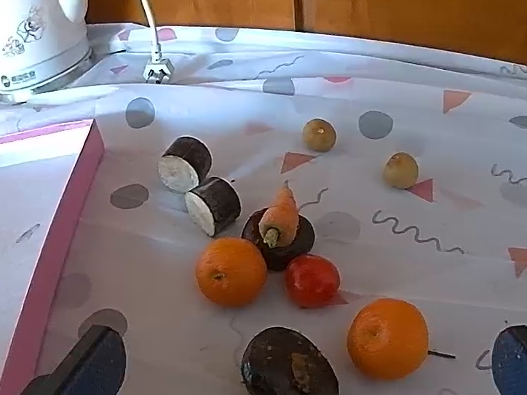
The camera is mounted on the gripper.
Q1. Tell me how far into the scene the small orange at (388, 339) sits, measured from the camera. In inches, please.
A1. Approximately 7.9 in

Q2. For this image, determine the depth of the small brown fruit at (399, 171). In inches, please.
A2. Approximately 12.8 in

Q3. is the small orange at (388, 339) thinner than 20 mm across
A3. No

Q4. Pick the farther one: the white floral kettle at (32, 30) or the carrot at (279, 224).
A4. The white floral kettle

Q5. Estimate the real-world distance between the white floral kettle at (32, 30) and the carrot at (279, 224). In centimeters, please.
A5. Approximately 42.8 cm

